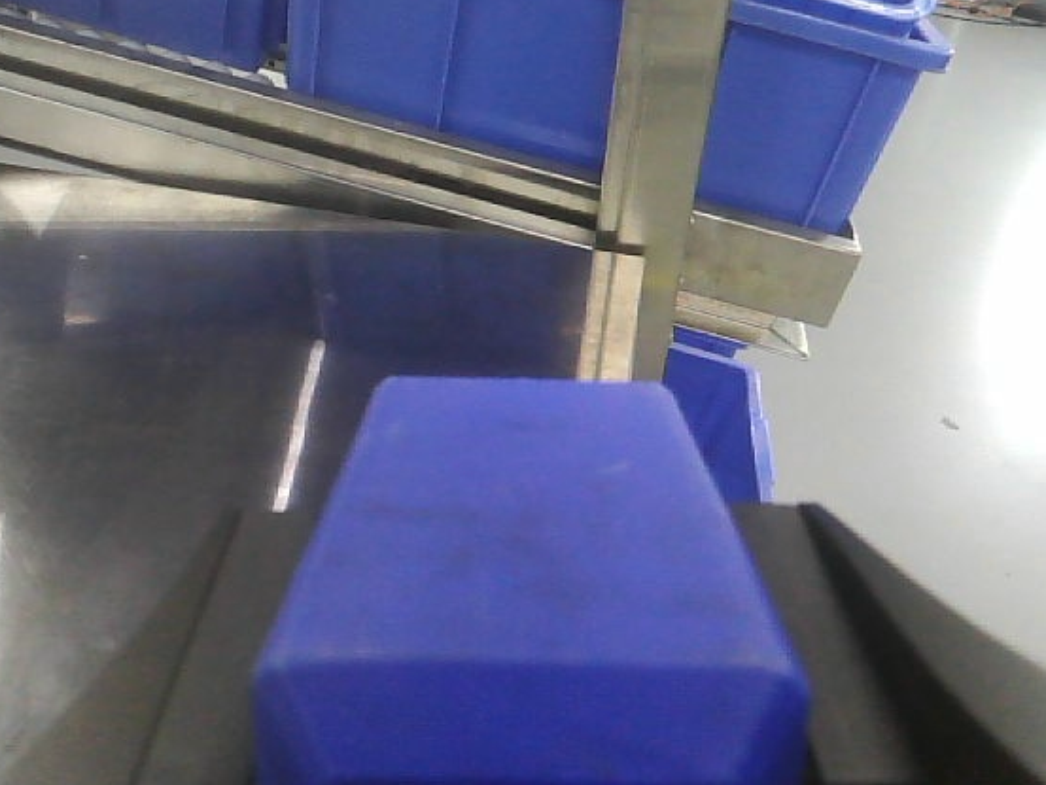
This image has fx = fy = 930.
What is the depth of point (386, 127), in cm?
69.6
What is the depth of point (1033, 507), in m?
1.527
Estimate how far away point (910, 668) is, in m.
0.079
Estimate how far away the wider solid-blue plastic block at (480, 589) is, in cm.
7.5
